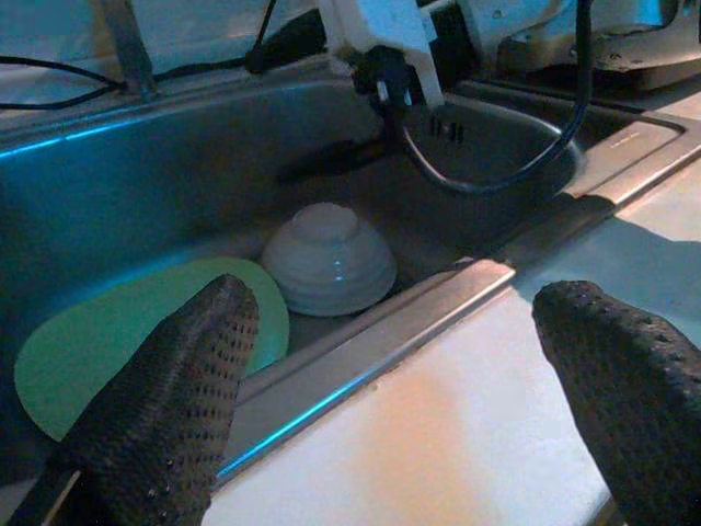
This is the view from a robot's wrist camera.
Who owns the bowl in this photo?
The photo can't tell me who owns the bowl.
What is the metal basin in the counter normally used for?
It is normally used for washing dishes and other things with water.
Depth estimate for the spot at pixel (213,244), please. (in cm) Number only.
50.1
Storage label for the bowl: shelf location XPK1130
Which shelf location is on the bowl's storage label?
Shelf location XPK1130
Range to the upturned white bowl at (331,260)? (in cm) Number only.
44.5
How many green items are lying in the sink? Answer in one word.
One
